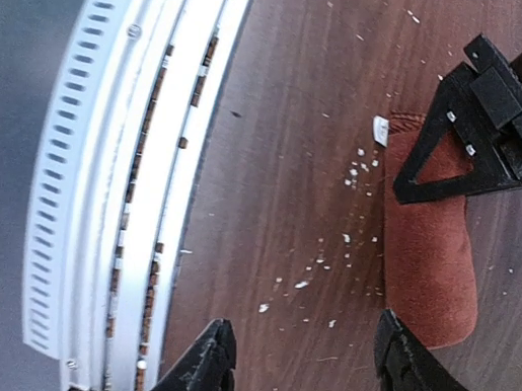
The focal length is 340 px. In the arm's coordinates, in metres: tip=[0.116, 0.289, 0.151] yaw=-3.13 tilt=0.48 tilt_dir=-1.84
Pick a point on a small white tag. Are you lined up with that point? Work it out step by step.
Small white tag: pixel (380, 124)
Spot straight below the gripper: (277, 241)
Error right in the picture ≈ 0.076 m
Error up in the picture ≈ 0.081 m
Picture right, in the arm's axes = (cos(yaw), sin(yaw)) = (cos(-3.13), sin(-3.13)) = (-1.000, -0.012)
Picture up, in the arm's axes = (-sin(yaw), cos(yaw)) = (0.012, -1.000)
Move = error right * picture right + error up * picture up = 0.076 * (-1.000, -0.012) + 0.081 * (0.012, -1.000) = (-0.075, -0.082) m
Goal = tip + move = (0.116, 0.289) + (-0.075, -0.082) = (0.041, 0.207) m
Distance to move = sqrt((-0.075)^2 + (-0.082)^2) = 0.111 m
Lined up (within 0.02 m)? 0.111 >= 0.02, so no
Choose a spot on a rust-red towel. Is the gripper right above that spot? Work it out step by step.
Rust-red towel: pixel (428, 248)
Spot straight below the gripper: (277, 241)
Error right in the picture ≈ 0.087 m
Error up in the picture ≈ 0.000 m
Picture right, in the arm's axes = (cos(yaw), sin(yaw)) = (cos(-3.13), sin(-3.13)) = (-1.000, -0.012)
Picture up, in the arm's axes = (-sin(yaw), cos(yaw)) = (0.012, -1.000)
Move = error right * picture right + error up * picture up = 0.087 * (-1.000, -0.012) + 0.000 * (0.012, -1.000) = (-0.087, -0.001) m
Goal = tip + move = (0.116, 0.289) + (-0.087, -0.001) = (0.029, 0.288) m
Distance to move = sqrt((-0.087)^2 + (-0.001)^2) = 0.087 m
Lined up (within 0.02 m)? 0.087 >= 0.02, so no
